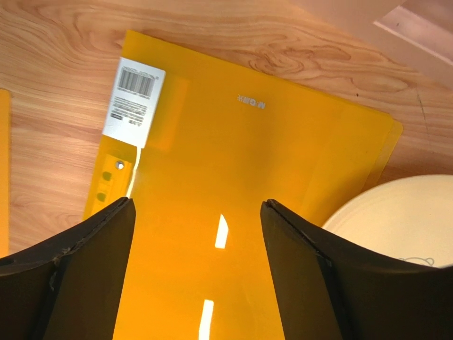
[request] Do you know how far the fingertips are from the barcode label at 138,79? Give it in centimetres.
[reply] 15.6 centimetres from the fingertips.
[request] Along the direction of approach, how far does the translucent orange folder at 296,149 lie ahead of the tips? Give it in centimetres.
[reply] 10.1 centimetres along the approach axis.
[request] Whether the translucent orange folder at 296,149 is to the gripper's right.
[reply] Yes
